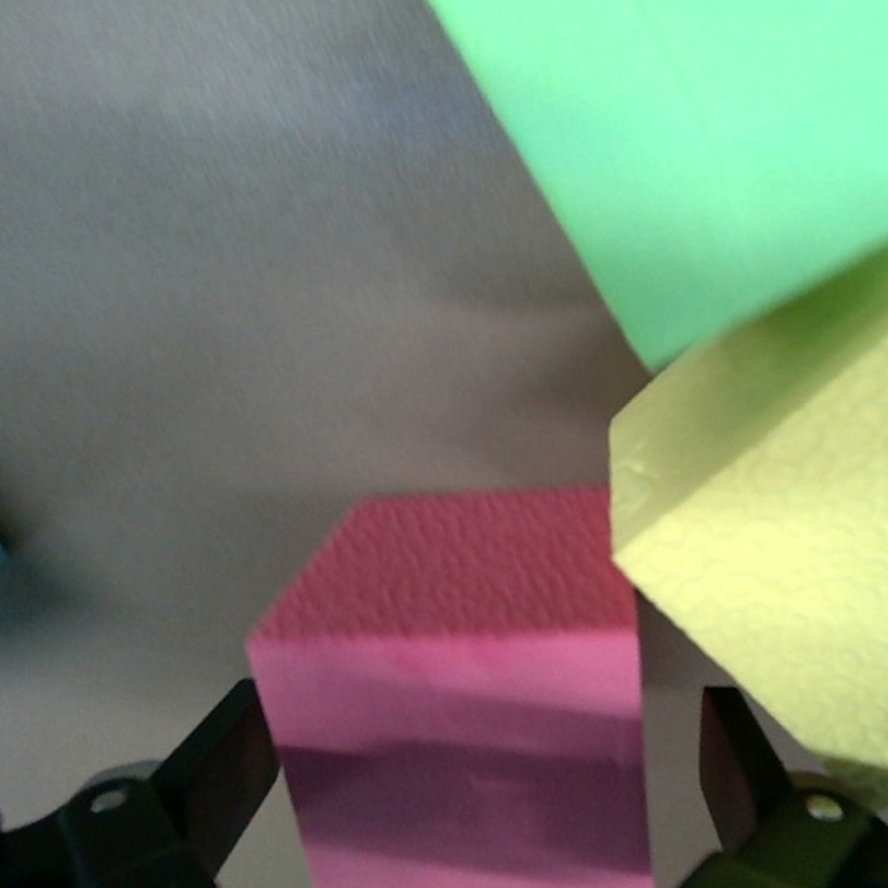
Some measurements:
lateral correction for the green block near 721,149	Right
the green block near 721,149 depth value	7.8 cm
